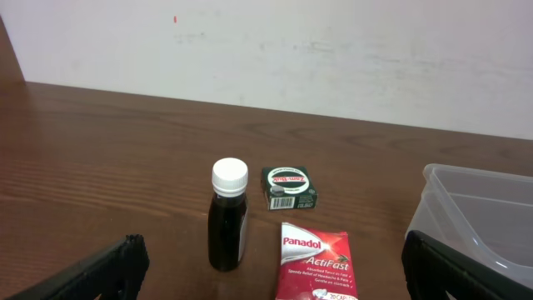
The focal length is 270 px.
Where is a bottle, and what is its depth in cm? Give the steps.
Position in the image: (228, 209)
Edge pixels: (209, 213), (246, 216)
Span in pixels = √((246 − 209)² + (216 − 213)²) = 37 px
Actual span ≈ 3.3 cm
Depth = focal length × actual span / span in pixels = 270 × 3.3 / 37 = 24.1 cm
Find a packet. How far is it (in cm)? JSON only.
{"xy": [317, 278], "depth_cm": 23.3}
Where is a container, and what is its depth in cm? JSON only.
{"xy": [475, 211], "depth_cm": 31.1}
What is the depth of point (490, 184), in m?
0.294
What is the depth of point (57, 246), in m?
0.270
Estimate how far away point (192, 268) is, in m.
0.266
